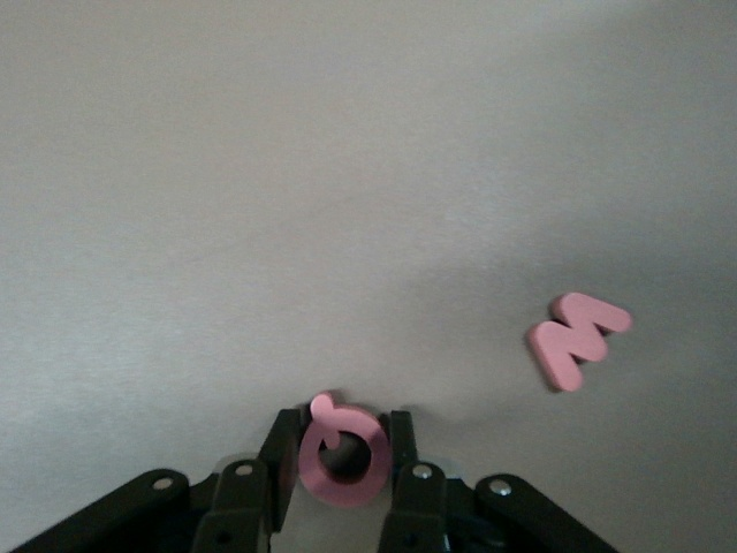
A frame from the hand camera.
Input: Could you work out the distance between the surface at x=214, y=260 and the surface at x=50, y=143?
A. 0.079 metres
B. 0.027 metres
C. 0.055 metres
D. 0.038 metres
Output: A. 0.079 metres
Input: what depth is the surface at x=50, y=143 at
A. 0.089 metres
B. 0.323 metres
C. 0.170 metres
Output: C. 0.170 metres
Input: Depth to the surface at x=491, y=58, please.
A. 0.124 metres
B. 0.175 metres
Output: B. 0.175 metres
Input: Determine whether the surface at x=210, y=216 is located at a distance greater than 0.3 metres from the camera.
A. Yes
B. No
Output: B. No
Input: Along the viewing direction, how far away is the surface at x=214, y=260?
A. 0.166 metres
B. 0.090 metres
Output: A. 0.166 metres
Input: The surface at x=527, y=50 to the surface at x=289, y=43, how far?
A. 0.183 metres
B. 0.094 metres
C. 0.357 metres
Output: B. 0.094 metres
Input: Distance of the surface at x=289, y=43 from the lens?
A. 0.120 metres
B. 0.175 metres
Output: B. 0.175 metres
